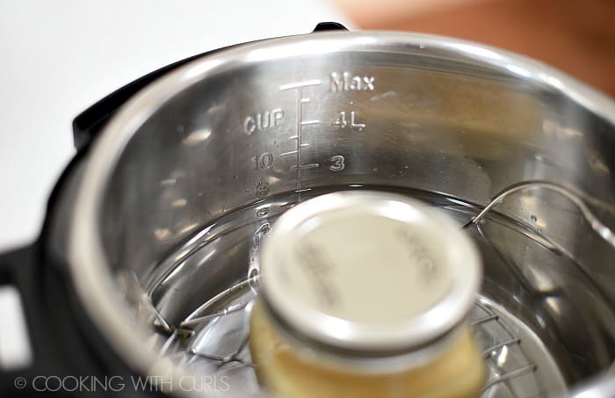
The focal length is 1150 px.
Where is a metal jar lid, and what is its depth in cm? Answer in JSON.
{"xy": [369, 271], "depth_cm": 44.7}
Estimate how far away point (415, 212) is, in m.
0.472
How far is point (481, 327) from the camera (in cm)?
53.5
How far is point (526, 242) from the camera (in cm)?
53.5
